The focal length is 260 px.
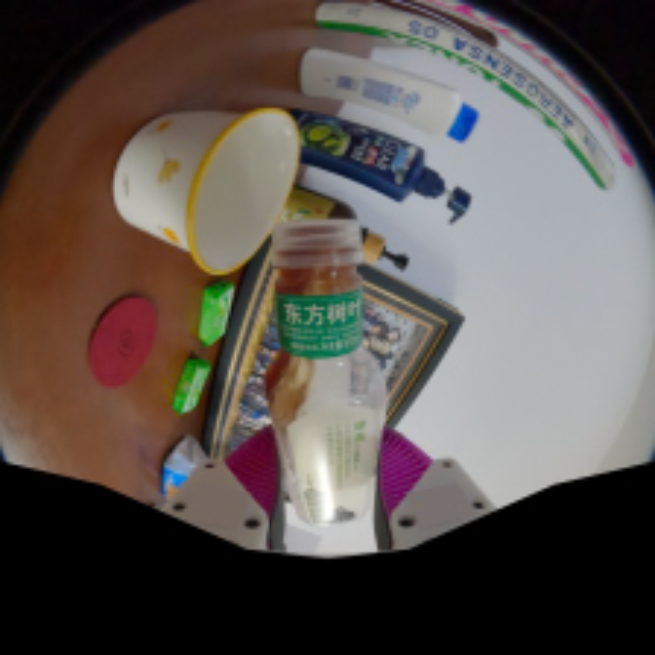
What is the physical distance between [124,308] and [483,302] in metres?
0.53

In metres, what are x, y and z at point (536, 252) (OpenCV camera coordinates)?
(0.420, -0.148, 0.368)

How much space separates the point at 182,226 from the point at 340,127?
0.736ft

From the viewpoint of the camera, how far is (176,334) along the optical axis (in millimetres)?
257

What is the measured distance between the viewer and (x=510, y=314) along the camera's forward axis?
0.41 meters

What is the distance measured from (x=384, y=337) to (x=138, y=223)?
0.37 m

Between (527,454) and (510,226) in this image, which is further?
(527,454)

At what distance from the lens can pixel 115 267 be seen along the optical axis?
13.0cm

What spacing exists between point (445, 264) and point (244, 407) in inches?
17.89

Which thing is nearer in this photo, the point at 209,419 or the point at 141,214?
the point at 141,214

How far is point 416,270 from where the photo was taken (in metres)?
0.42

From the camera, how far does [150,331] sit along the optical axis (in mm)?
201

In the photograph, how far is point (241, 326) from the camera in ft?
1.25

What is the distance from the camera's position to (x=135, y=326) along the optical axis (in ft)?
0.58

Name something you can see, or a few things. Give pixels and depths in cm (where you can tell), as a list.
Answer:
- red round disc (127, 343): 17.1 cm
- clear plastic bottle (317, 366)
- cream cup (200, 182): 8.1 cm
- blue-labelled spray bottle (396, 153): 21.6 cm

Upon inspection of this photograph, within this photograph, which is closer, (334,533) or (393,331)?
(393,331)

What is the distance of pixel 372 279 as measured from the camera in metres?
0.35

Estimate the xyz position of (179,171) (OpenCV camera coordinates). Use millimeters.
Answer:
(-63, -65, 78)
